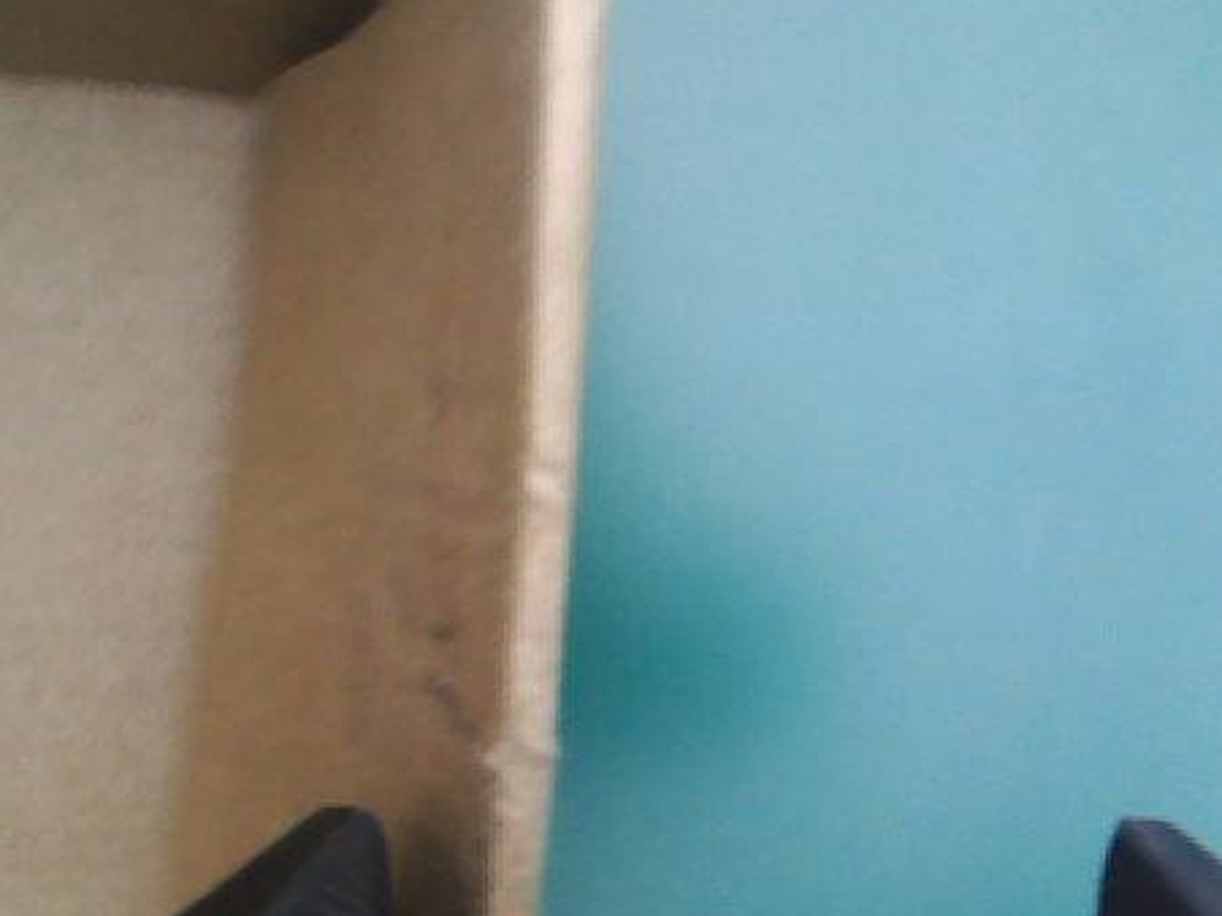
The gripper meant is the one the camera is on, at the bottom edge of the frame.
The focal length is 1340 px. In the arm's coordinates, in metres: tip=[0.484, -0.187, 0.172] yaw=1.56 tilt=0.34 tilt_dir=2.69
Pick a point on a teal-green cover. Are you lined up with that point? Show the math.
Teal-green cover: pixel (963, 261)
Where the gripper would land: (643, 715)
Error right in the picture ~ 0.051 m
Error up in the picture ~ 0.077 m
Picture right, in the arm's axes = (cos(yaw), sin(yaw)) = (cos(1.56), sin(1.56)) = (0.011, 1.000)
Picture up, in the arm's axes = (-sin(yaw), cos(yaw)) = (-1.000, 0.011)
Move = error right * picture right + error up * picture up = 0.051 * (0.011, 1.000) + 0.077 * (-1.000, 0.011) = (-0.076, 0.052) m
Goal = tip + move = (0.484, -0.187) + (-0.076, 0.052) = (0.408, -0.135) m
Distance to move = sqrt((-0.076)**2 + 0.052**2) = 0.092 m
Lined up (within 0.02 m)? 0.092 >= 0.02, so no
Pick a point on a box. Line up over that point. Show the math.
Box: pixel (228, 239)
Where the gripper would land: (643, 715)
Error right in the picture ~ -0.064 m
Error up in the picture ~ 0.072 m
Picture right, in the arm's axes = (cos(yaw), sin(yaw)) = (cos(1.56), sin(1.56)) = (0.011, 1.000)
Picture up, in the arm's axes = (-sin(yaw), cos(yaw)) = (-1.000, 0.011)
Move = error right * picture right + error up * picture up = -0.064 * (0.011, 1.000) + 0.072 * (-1.000, 0.011) = (-0.073, -0.063) m
Goal = tip + move = (0.484, -0.187) + (-0.073, -0.063) = (0.411, -0.250) m
Distance to move = sqrt((-0.073)**2 + (-0.063)**2) = 0.096 m
Already lined up (within 0.02 m)? 0.096 >= 0.02, so no
